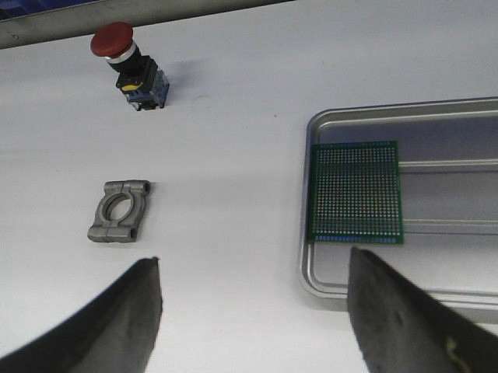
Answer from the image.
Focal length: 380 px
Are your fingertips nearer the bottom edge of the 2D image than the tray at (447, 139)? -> Yes
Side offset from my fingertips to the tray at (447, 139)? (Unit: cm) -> Right: 13.7 centimetres
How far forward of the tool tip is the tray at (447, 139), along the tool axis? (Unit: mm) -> 168 millimetres
